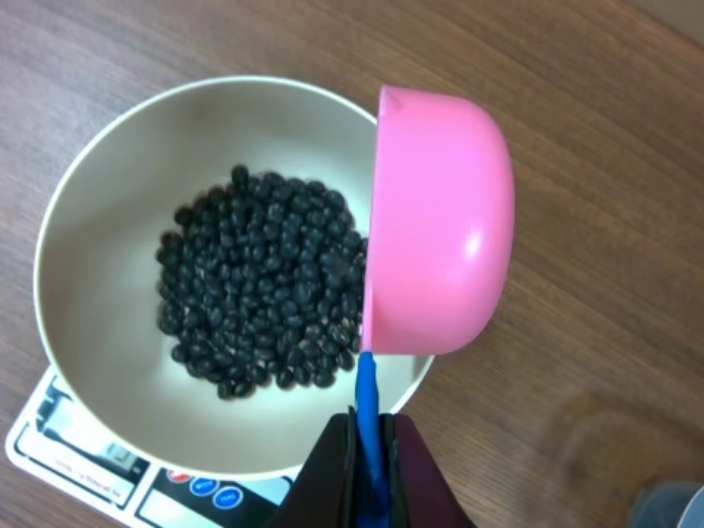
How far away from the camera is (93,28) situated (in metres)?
0.319

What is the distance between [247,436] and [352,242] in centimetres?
10.9

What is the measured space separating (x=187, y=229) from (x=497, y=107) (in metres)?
0.225

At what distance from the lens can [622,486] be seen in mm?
292

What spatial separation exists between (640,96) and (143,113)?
0.339 meters

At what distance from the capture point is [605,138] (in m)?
0.334

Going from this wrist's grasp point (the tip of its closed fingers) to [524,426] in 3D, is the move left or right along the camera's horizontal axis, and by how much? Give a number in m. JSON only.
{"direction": "right", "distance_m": 0.105}

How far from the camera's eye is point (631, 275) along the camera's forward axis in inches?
12.49

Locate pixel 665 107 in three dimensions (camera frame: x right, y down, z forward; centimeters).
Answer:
(23.4, -11.7, 34.2)

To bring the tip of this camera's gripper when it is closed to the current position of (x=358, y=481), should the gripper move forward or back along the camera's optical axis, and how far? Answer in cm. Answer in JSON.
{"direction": "back", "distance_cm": 1.7}

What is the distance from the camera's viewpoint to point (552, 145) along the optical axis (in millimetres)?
330

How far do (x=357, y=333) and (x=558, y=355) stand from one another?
0.142m

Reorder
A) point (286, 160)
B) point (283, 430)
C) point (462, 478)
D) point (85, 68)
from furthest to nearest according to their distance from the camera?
1. point (85, 68)
2. point (462, 478)
3. point (286, 160)
4. point (283, 430)

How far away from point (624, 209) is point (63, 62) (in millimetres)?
390

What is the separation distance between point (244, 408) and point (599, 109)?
1.031 ft

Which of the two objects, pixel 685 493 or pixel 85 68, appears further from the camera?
pixel 85 68

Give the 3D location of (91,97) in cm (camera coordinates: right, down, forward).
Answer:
(-16.7, -10.7, 31.1)

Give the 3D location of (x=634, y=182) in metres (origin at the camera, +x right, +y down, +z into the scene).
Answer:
(0.202, -0.058, 0.330)

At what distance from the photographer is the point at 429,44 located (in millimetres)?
336

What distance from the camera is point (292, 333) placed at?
24.9cm

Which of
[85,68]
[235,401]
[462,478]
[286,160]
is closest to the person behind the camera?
[235,401]

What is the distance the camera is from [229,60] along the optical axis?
1.059 feet

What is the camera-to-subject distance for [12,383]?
0.277m

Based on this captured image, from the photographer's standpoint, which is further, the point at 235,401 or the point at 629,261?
the point at 629,261

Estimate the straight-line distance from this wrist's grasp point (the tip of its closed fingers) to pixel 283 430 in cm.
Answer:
13.3

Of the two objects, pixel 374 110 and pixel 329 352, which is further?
pixel 374 110

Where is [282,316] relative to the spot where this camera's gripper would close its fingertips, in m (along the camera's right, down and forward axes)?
(-0.040, -0.008, 0.153)
